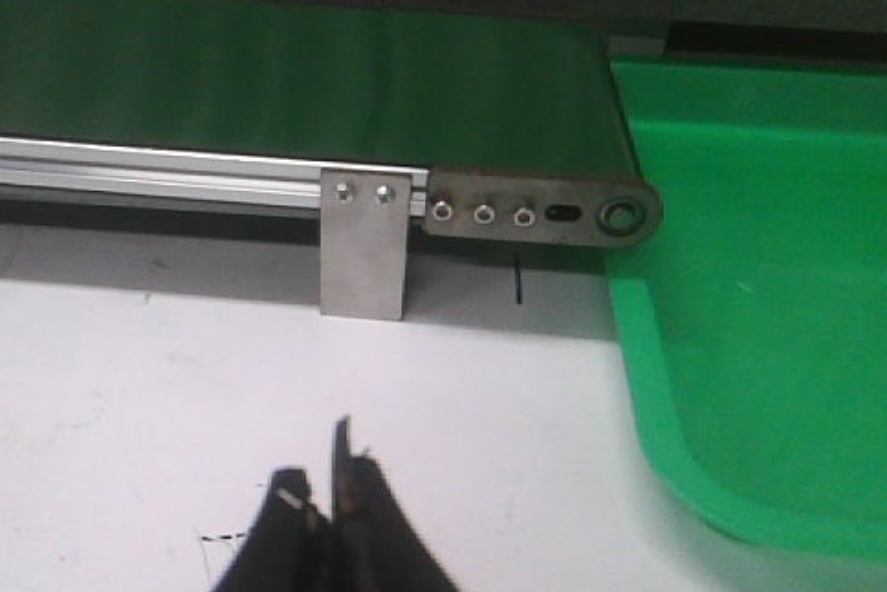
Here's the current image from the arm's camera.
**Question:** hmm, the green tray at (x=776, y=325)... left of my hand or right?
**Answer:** right

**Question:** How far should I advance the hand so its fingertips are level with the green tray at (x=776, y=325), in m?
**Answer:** approximately 0.237 m

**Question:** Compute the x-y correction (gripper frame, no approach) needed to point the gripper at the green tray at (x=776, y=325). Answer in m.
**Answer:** right 0.180 m and down 0.070 m

